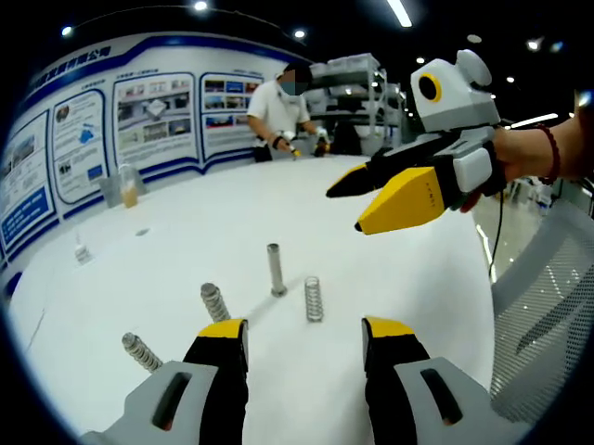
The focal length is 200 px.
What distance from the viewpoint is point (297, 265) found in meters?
0.25

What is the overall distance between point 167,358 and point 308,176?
0.73 meters

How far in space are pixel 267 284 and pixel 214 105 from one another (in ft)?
7.88

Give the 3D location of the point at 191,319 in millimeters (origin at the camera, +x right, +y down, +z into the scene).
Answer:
(-111, 94, 161)

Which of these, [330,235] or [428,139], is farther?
[330,235]

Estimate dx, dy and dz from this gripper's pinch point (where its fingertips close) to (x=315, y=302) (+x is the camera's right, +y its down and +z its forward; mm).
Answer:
(9, 14, 63)

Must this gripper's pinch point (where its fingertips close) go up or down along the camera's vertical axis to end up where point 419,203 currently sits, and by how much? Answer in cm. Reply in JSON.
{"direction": "up", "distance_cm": 7.1}

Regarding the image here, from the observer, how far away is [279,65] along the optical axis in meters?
2.25

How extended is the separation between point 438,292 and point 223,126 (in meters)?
2.50

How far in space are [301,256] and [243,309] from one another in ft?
0.36

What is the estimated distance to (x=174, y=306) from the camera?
0.17 meters

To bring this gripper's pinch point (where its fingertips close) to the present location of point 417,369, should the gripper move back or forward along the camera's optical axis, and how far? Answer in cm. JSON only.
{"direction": "back", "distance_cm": 6.4}

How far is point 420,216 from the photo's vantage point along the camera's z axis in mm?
95

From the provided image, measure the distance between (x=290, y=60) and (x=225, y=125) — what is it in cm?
167.2

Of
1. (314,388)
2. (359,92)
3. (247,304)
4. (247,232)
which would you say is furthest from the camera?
(359,92)

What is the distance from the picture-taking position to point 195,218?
405 millimetres

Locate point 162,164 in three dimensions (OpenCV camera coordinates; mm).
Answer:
(-1455, -657, 1616)

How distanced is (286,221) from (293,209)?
5.8 centimetres

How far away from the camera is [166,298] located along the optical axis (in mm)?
181

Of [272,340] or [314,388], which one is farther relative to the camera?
[272,340]

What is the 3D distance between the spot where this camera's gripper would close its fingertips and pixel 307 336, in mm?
50

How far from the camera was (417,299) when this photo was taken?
0.17 m

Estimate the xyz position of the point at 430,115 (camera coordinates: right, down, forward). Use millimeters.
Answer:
(119, -103, 131)

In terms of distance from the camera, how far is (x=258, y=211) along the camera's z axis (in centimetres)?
42.2

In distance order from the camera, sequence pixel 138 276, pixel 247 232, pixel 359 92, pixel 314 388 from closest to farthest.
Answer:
pixel 314 388 < pixel 138 276 < pixel 247 232 < pixel 359 92

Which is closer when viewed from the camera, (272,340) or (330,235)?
(272,340)

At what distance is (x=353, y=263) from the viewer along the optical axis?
9.57 inches
